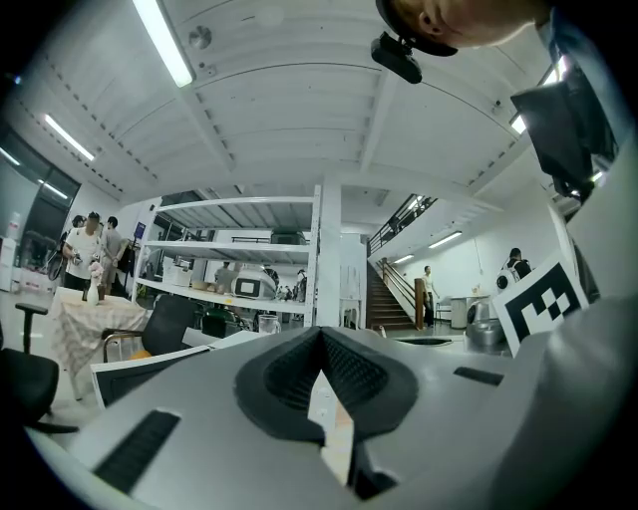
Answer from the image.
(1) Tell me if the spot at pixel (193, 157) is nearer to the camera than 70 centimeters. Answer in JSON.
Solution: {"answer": false}
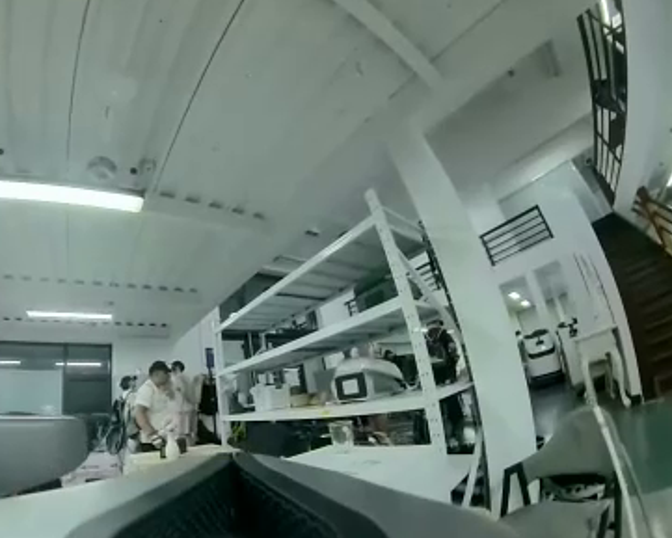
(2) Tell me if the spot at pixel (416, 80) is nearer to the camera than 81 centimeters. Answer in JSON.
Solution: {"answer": false}
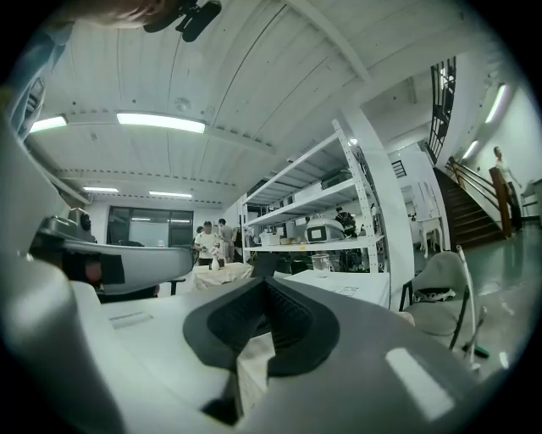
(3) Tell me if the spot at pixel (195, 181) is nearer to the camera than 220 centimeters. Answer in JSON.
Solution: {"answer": false}
